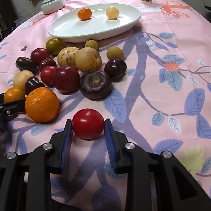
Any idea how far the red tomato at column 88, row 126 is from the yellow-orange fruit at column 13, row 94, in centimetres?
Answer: 13.5 cm
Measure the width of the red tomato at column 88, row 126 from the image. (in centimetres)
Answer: 2.9 cm
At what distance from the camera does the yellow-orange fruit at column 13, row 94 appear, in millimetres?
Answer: 168 mm
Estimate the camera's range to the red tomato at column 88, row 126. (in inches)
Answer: 4.1 in
